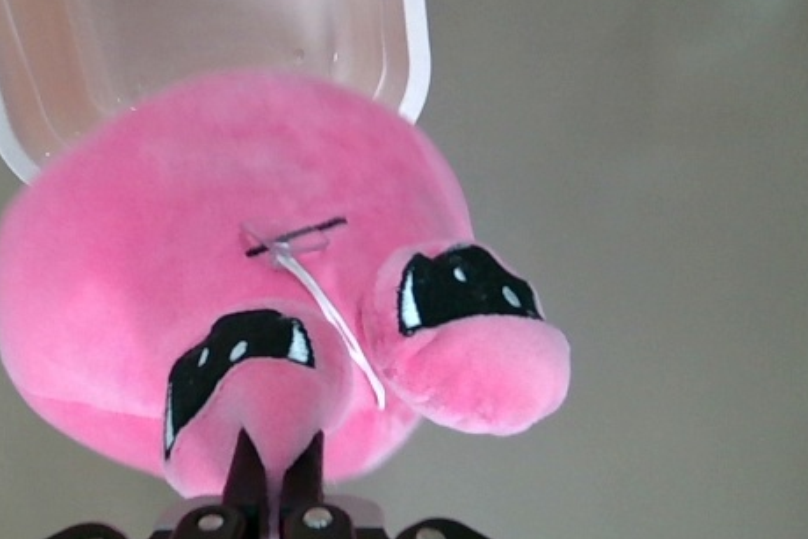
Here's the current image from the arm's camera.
Let me know the depth of the plush at pixel 253,258.
Answer:
Roughly 0.196m from the viewpoint.
Before I do anything, I need to know how wide the plush at pixel 253,258 is.
Answer:
I'd estimate 0.151m.
